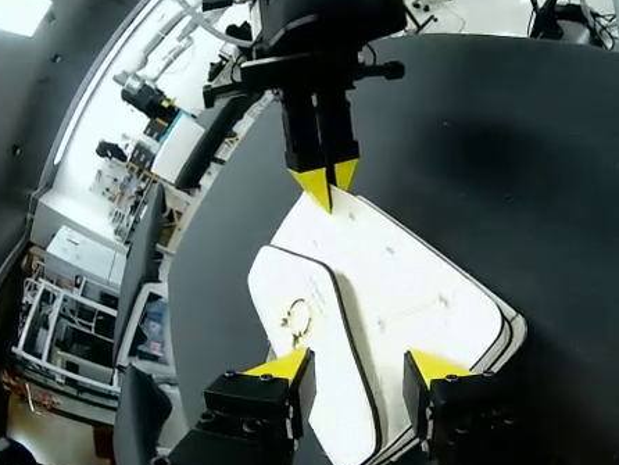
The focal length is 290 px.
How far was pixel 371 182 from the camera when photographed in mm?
284

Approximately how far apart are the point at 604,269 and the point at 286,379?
0.178 m

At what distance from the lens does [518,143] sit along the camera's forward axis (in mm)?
178

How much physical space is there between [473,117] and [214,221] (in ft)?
1.711

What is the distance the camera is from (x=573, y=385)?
9.3cm

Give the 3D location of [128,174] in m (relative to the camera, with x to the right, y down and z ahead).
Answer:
(-3.260, -1.050, 4.446)

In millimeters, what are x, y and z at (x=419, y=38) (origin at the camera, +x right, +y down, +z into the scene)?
(149, -294, 345)

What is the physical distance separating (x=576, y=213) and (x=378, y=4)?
168 mm

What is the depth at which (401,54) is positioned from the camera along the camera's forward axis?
356 mm

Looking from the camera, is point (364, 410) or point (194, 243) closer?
point (364, 410)

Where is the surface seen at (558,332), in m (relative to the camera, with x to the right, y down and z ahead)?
(0.137, 0.056, 0.113)

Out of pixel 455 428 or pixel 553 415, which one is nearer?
pixel 455 428

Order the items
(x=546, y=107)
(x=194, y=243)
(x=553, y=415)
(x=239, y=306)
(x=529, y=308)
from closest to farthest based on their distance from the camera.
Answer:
1. (x=553, y=415)
2. (x=529, y=308)
3. (x=546, y=107)
4. (x=239, y=306)
5. (x=194, y=243)

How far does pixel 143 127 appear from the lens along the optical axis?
13.551ft

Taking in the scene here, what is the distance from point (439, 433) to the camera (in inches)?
2.40

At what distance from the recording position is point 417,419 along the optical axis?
0.082 m

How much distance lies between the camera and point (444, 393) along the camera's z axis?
0.070 meters

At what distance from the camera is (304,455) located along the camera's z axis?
0.204 meters

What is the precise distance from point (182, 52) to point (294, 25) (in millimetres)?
2573

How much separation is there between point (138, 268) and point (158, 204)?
0.789 metres

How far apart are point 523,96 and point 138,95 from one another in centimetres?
171.4

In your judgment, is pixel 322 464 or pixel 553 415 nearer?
pixel 553 415

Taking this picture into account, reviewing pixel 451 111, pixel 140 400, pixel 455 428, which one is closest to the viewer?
pixel 455 428
